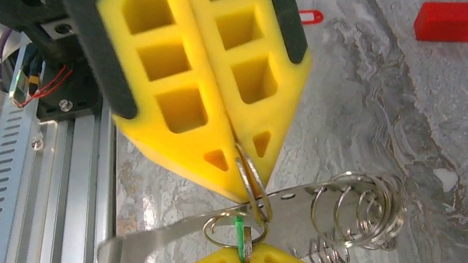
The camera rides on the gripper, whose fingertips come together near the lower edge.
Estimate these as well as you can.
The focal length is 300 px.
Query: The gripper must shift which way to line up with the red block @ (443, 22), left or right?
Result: It's right for the red block @ (443, 22).
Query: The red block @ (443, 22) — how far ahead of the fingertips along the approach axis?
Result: Looks like 272 mm.
